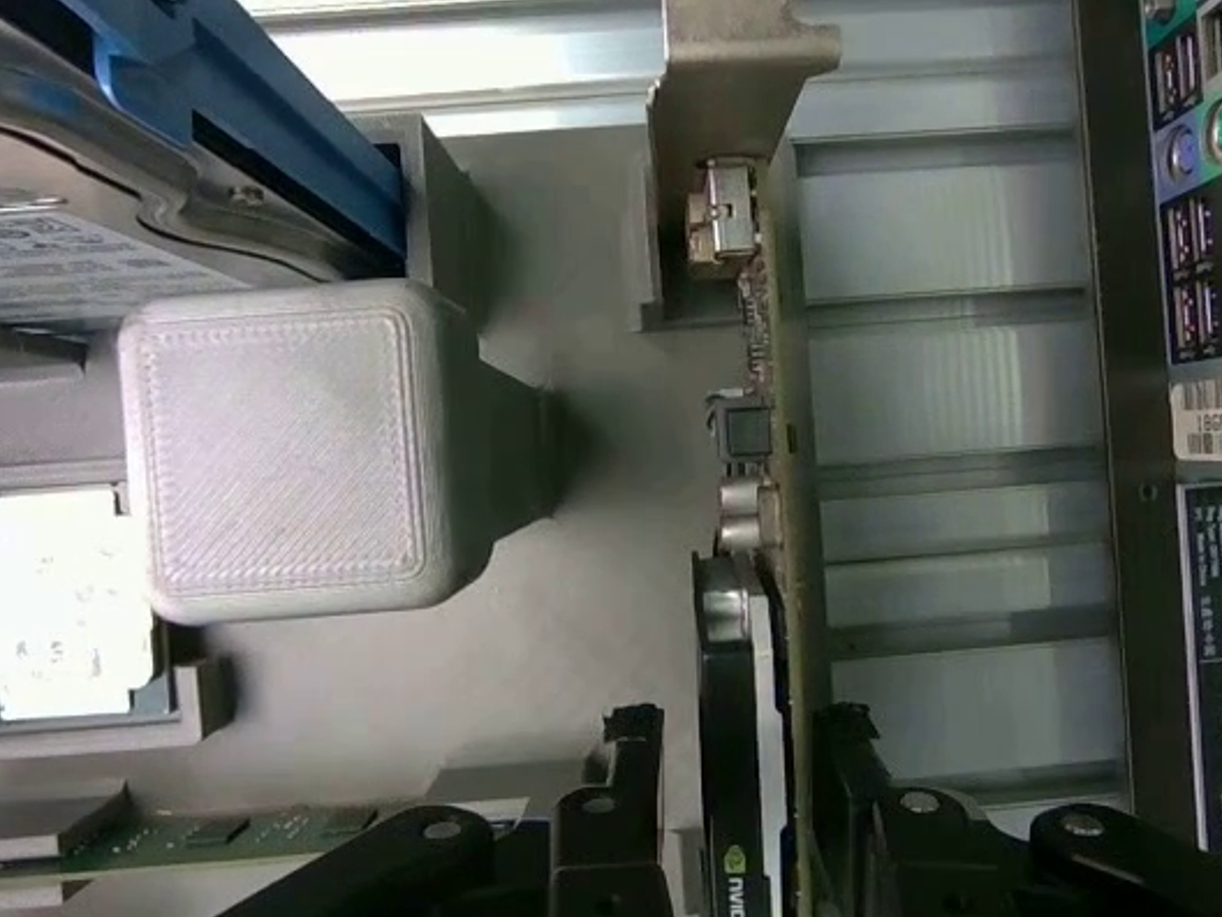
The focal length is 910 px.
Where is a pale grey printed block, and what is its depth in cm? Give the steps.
Position in the image: (288, 448)
Edge pixels: (328, 284), (354, 612)
Apparent size = √((354 - 328)² + (612 - 284)²) = 329 px
Actual size ≈ 2.8 cm
Depth = focal length · actual size / apparent size = 910 · 2.8 / 329 = 7.7 cm
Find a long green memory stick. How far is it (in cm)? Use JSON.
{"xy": [181, 834], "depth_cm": 20.3}
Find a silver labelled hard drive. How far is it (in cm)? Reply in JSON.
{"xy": [54, 262], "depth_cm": 14.2}
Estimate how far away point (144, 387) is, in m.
0.077
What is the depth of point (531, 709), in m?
0.219
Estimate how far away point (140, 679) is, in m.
0.198
